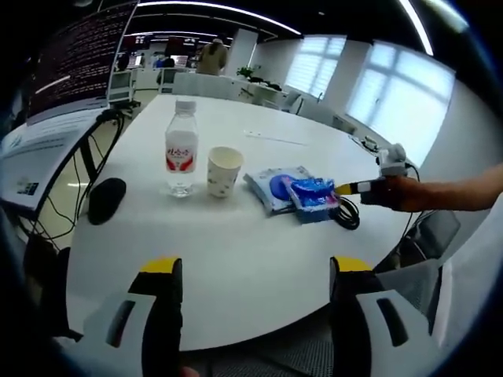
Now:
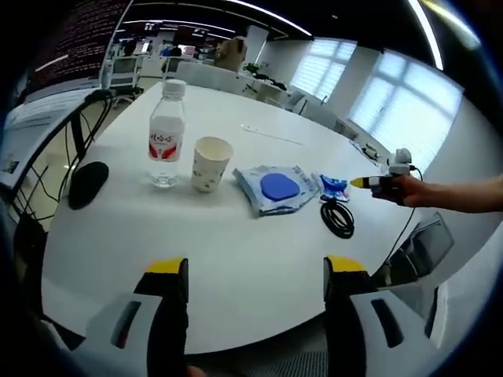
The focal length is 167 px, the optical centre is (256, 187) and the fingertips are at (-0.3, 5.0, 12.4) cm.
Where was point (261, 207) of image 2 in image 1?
[273, 207]
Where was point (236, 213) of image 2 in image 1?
[251, 215]
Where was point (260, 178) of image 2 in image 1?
[268, 181]
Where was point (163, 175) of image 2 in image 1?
[179, 185]
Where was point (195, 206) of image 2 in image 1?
[212, 212]
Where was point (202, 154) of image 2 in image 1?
[216, 163]
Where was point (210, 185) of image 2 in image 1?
[225, 191]
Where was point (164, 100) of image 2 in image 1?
[177, 116]
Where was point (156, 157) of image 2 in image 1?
[174, 170]
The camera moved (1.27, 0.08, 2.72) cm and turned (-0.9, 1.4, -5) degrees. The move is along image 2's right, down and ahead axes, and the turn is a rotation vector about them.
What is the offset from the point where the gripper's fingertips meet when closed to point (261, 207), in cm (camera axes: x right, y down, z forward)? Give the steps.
Match in image 1: (273, 207)
Lens distortion: small
With the camera's turn undone = (273, 207) rotated by (0.9, -1.4, 5) degrees = (267, 206)
Parallax in x = 267 − 261 = 6 px, too small to triangulate
Estimated depth ≈ 29.3 cm
Right of the camera = (x − centre x) × depth ÷ focal length = (261 − 256) × 29.3 ÷ 167 = 0.9 cm
Down from the camera = (y − centre y) × depth ÷ focal length = (207 − 187) × 29.3 ÷ 167 = 3.5 cm
From the fingertips = (right, down, depth) − fingertips = (0.9, 3.5, 29.3) − (-0.3, 5.0, 12.4) = (1.2, -1.5, 16.9) cm
If I closed now, would that point be between the fingertips? no
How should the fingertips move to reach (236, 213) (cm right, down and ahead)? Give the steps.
Match in image 1: (251, 215)
Lens distortion: small
With the camera's turn undone = (251, 215) rotated by (0.9, -1.4, 5) degrees = (245, 212)
Parallax in x = 245 − 236 = 9 px, too small to triangulate
Estimated depth ≈ 28.1 cm
Right of the camera = (x − centre x) × depth ÷ focal length = (236 − 256) × 28.1 ÷ 167 = -3.4 cm
Down from the camera = (y − centre y) × depth ÷ focal length = (213 − 187) × 28.1 ÷ 167 = 4.4 cm
From the fingertips = (right, down, depth) − fingertips = (-3.4, 4.4, 28.1) − (-0.3, 5.0, 12.4) = (-3.1, -0.6, 15.7) cm
If I closed now, would that point be between the fingertips? no
